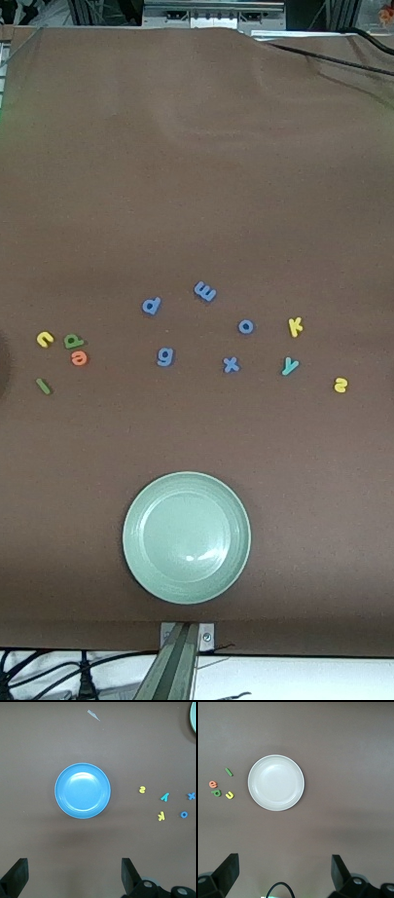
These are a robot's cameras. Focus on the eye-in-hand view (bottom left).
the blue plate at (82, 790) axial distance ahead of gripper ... 42 centimeters
